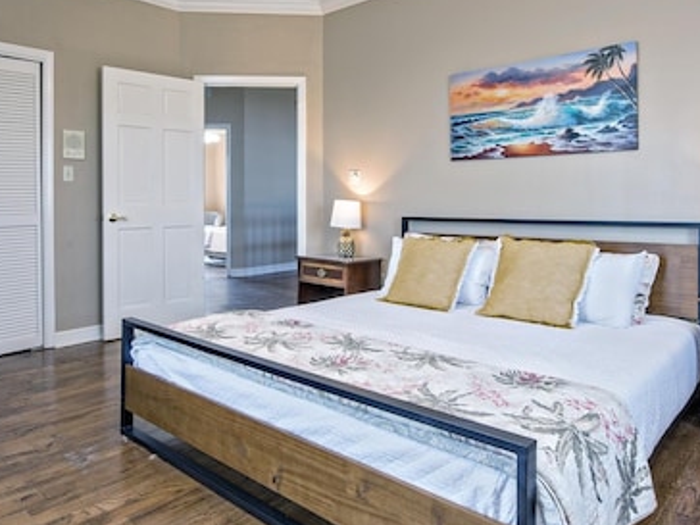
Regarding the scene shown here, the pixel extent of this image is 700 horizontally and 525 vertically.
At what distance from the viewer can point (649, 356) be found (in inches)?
92.7

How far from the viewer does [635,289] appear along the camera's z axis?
288 cm

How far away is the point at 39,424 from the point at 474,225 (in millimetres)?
2877

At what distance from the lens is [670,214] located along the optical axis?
10.5 feet

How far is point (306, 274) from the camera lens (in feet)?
15.7

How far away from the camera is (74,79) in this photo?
178 inches

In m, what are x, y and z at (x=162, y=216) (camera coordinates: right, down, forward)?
(-1.61, -0.42, 5.01)

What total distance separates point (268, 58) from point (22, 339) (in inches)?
118

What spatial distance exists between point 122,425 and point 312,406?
139 centimetres

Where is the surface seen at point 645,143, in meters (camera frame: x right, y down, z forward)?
(1.74, -0.70, 3.26)

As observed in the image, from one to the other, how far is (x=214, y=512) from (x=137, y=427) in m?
0.95

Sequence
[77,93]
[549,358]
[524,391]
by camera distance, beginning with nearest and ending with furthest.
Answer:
[524,391]
[549,358]
[77,93]

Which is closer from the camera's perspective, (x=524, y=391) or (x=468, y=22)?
(x=524, y=391)

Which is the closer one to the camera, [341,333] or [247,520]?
[247,520]

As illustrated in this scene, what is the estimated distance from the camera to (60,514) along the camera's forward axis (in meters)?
2.21

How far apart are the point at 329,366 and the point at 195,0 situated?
163 inches

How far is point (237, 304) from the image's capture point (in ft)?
20.5

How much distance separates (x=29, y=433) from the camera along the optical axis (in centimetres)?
295

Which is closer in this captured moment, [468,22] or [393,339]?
[393,339]

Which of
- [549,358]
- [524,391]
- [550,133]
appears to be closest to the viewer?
[524,391]

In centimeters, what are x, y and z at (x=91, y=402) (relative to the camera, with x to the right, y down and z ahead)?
(-144, 77, 336)

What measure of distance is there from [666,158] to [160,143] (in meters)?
3.87

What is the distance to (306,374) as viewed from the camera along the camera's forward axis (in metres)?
1.96
